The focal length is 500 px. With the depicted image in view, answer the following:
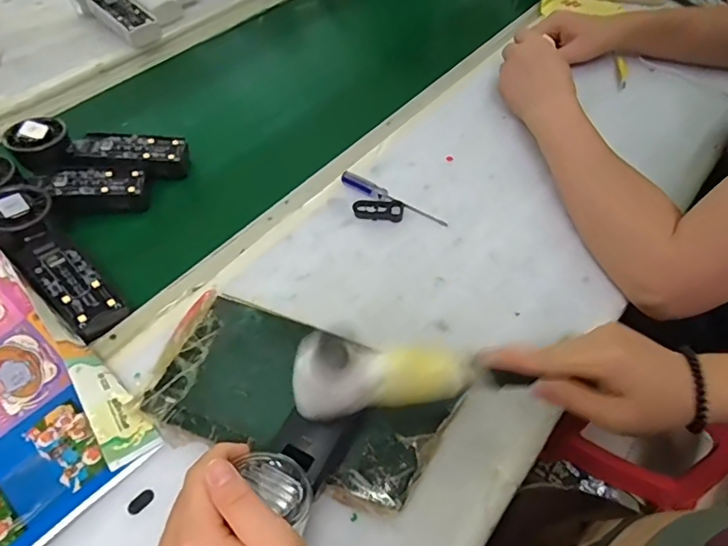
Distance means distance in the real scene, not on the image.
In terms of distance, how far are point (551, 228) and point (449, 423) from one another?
0.233 meters

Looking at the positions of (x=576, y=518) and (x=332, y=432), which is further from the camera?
(x=576, y=518)

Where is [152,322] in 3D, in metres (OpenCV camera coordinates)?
(-0.185, 0.044, 0.458)

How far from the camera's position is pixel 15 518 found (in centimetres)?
35.6

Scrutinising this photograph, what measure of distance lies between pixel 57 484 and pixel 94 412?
52 mm

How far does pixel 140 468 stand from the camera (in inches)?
14.81

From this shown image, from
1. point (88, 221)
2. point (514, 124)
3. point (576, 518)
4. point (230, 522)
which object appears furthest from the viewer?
point (514, 124)

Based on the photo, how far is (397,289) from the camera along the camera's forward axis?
461 millimetres

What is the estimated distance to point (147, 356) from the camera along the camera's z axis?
1.419ft

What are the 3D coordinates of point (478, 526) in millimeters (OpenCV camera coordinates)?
(81, 177, 344)

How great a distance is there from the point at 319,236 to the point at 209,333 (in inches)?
5.87

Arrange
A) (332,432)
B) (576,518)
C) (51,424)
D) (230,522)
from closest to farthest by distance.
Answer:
(230,522) < (332,432) < (51,424) < (576,518)

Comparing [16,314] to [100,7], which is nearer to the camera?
[16,314]

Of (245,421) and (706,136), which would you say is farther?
(706,136)

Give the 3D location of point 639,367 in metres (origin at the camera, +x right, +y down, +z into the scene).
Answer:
(0.182, 0.062, 0.315)

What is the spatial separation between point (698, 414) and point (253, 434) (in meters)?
0.301

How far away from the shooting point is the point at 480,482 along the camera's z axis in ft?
1.169

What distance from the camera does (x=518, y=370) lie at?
0.330m

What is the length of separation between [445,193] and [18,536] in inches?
17.41

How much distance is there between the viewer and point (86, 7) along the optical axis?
2.436 ft

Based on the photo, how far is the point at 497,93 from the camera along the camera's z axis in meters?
0.614

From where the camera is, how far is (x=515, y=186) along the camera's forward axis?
0.522m

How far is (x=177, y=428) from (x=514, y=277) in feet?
1.010
